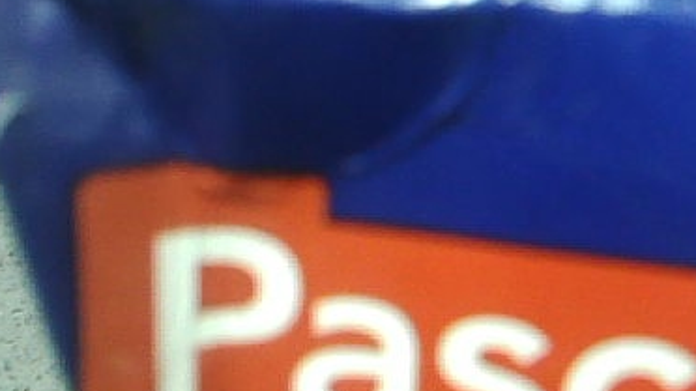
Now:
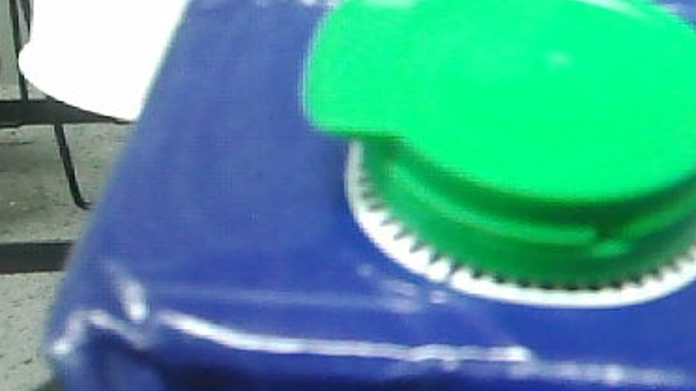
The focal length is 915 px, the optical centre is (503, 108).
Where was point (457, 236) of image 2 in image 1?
moved
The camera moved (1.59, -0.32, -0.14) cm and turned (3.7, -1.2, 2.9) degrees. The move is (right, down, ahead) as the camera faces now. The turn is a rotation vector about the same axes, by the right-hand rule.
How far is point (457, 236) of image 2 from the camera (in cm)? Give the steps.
In image 1: it moved, so can't triangulate
Depth by eye ≈ 6.2 cm
